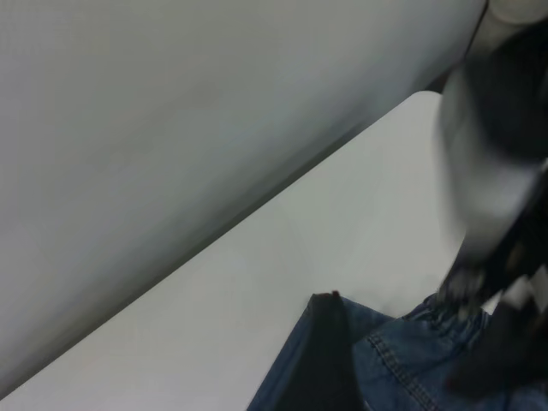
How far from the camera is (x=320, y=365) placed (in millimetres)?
93

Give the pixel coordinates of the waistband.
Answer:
[445,312]

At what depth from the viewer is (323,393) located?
0.279 ft

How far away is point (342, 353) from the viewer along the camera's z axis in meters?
0.098

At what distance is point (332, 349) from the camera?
0.099 meters

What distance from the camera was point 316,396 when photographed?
84mm

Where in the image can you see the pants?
(403, 369)
